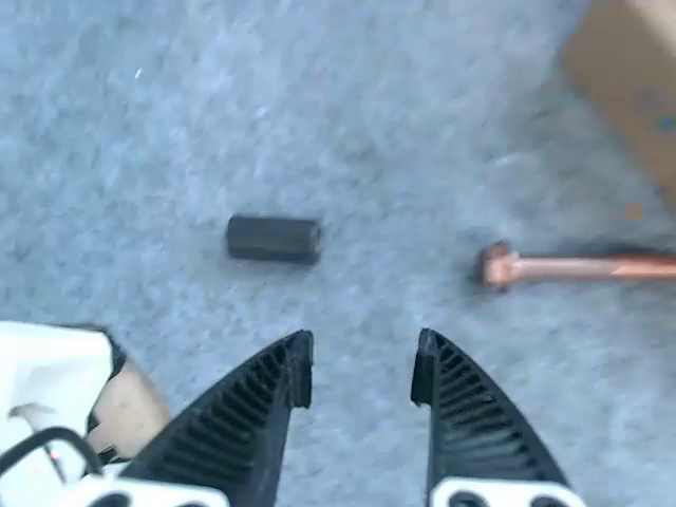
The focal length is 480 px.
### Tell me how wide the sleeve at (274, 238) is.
approx. 0.017 m

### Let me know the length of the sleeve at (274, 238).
approx. 0.035 m

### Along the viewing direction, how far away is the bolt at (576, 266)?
approx. 0.172 m

